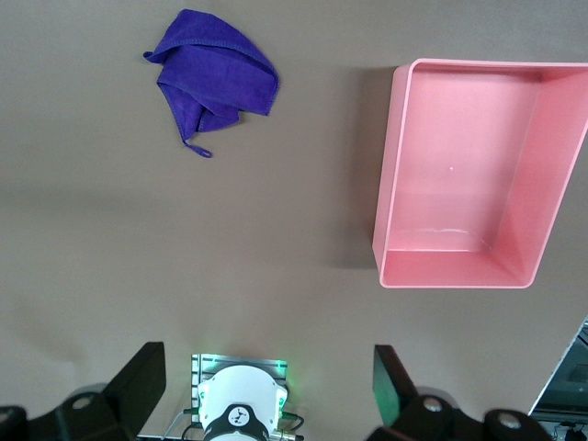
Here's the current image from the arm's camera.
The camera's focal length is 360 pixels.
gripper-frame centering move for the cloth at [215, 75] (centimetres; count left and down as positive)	[+9.5, -21.9]
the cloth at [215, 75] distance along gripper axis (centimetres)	34.2
